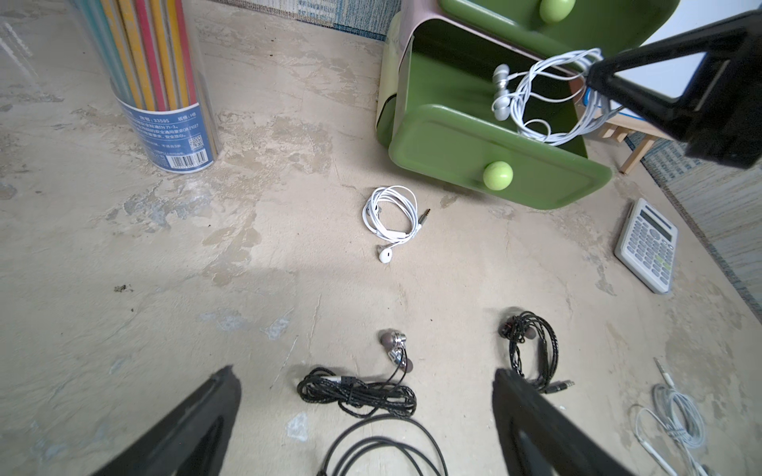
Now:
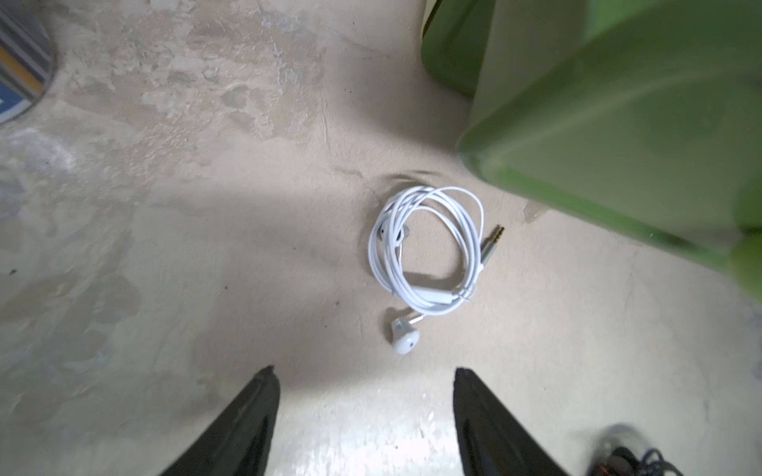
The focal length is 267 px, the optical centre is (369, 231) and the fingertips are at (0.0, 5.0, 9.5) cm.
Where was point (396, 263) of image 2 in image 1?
[377, 219]
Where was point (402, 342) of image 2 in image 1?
[384, 254]
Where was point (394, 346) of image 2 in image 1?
[380, 260]
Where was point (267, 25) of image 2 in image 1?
[305, 129]
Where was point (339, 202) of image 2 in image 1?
[346, 199]
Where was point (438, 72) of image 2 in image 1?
[384, 142]
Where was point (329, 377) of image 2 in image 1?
[350, 274]
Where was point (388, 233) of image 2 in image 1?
[371, 206]
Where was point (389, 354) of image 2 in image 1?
[379, 265]
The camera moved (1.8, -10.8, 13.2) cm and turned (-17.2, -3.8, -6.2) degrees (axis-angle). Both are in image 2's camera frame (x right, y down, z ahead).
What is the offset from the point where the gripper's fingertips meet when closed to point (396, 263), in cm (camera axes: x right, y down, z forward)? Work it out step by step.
Match in image 1: (377, 219)
Lens distortion: small
Corrected for the turn = (377, 219) rotated by (17.2, 3.8, 6.2) degrees = (402, 137)
Shift in y = 137 - 263 = -126 px
Pixels from centre = 137 - 231 = -94 px
Depth = (focal length * move down - pixels from centre * move ahead) / shift = (267 * (-10.8) - (-94) * 13.2) / (-126) = (-2883.6 - (-1240.8)) / (-126) = -1642.8 / (-126) = 13.0 cm
Right of the camera ~ 1.3 cm
Down from the camera ~ 1.4 cm
Offset = (right, down, depth) - fingertips = (1.3, 1.4, 13.0) - (0.0, 5.0, 9.5) = (1.3, -3.6, 3.5) cm
Between the fingers? no
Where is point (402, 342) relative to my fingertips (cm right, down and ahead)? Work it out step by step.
Match in image 1: (384, 254)
Lens distortion: small
Corrected for the turn = (384, 254) rotated by (17.2, 3.8, 6.2) degrees = (404, 175)
Shift in y = 175 - 342 = -167 px
Pixels from centre = 175 - 231 = -56 px
Depth = (focal length * move down - pixels from centre * move ahead) / shift = (267 * (-10.8) - (-56) * 13.2) / (-167) = (-2883.6 - (-739.2)) / (-167) = -2144.4 / (-167) = 12.8 cm
Right of the camera ~ 1.6 cm
Down from the camera ~ 5.0 cm
Offset = (right, down, depth) - fingertips = (1.6, 5.0, 12.8) - (0.0, 5.0, 9.5) = (1.6, 0.0, 3.3) cm
Between the fingers? no
